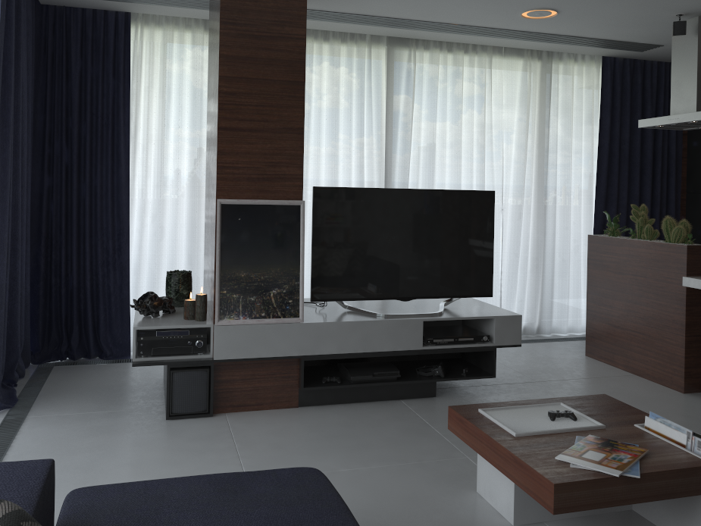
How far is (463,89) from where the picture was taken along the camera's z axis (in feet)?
18.8

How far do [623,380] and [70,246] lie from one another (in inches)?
160

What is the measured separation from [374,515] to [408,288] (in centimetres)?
178

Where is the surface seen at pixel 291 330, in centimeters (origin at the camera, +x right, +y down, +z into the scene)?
(-34, 38, 389)

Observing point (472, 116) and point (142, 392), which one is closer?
point (142, 392)

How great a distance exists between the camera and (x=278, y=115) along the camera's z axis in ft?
12.4

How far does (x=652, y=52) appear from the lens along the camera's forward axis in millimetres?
5748

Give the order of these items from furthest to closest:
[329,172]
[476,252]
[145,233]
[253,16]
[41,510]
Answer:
[329,172], [145,233], [476,252], [253,16], [41,510]

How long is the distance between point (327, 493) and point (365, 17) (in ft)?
11.8

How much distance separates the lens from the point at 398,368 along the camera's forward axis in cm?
441

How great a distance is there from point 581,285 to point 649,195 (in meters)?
1.06

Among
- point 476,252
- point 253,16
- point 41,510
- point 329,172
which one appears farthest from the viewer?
point 329,172

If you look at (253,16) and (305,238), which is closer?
(253,16)

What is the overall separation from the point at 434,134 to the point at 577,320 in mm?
2200

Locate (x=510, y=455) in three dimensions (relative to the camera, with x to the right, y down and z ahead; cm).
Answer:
(57, 69, 248)

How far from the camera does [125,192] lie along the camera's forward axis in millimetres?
4935

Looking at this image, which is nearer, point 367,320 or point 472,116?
point 367,320

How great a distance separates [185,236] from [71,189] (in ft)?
2.94

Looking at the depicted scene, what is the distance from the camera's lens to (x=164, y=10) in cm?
472

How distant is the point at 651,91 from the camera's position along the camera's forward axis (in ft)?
20.1

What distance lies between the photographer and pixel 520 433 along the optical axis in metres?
2.64

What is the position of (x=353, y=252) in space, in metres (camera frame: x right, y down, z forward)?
(0.02, -0.07, 4.16)

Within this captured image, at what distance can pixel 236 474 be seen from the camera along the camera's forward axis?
93.0 inches
